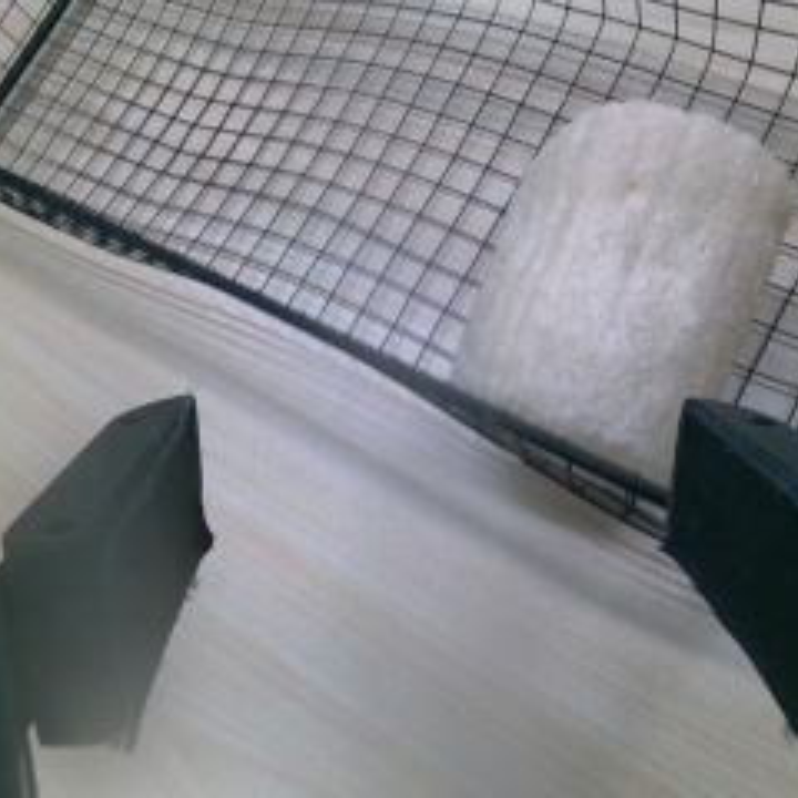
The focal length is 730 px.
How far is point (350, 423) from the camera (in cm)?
23.7
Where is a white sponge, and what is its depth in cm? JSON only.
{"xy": [623, 270], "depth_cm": 15.6}
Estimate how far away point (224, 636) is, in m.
0.228
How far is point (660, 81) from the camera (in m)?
0.238
